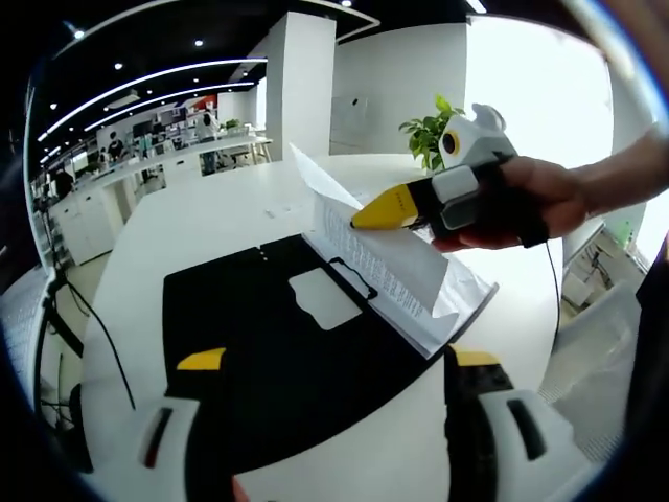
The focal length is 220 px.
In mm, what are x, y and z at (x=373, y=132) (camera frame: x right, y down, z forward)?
(537, -1743, 2869)

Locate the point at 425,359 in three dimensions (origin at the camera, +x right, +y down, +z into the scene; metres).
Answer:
(0.100, 0.122, 0.213)

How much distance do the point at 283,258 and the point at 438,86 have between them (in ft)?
9.284

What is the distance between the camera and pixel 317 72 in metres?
2.167

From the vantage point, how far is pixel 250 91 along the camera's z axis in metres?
5.177

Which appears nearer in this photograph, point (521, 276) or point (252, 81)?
point (521, 276)

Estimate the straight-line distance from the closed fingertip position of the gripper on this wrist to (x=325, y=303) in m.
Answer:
0.164

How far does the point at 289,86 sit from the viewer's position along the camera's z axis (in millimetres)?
2111

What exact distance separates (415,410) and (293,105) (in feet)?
9.790

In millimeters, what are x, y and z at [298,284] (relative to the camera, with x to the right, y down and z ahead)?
(-55, 48, 305)

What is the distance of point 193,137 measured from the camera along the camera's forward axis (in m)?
3.385

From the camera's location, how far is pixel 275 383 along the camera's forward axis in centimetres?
18.6

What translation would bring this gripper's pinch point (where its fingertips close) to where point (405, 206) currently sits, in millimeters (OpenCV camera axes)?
(44, -90, 33)

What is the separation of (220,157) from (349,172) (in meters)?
3.845

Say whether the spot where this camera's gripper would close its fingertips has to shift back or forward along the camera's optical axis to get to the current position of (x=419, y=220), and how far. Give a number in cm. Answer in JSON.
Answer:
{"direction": "forward", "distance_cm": 3.9}

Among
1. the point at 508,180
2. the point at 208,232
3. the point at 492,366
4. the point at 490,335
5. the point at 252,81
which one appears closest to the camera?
the point at 492,366

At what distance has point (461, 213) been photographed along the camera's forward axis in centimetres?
14.4

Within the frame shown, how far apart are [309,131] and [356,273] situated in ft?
9.445

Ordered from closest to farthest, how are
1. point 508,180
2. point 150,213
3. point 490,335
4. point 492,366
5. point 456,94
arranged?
point 492,366 < point 508,180 < point 490,335 < point 150,213 < point 456,94

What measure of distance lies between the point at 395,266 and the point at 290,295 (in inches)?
6.95

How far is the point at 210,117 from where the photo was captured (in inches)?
127.63

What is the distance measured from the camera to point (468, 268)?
12.86 inches

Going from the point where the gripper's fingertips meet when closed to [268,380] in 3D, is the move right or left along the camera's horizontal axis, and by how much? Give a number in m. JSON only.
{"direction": "left", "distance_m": 0.073}

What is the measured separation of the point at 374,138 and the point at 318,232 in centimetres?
302.4

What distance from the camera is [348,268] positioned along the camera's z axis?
1.077 ft

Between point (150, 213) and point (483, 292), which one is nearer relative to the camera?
point (483, 292)
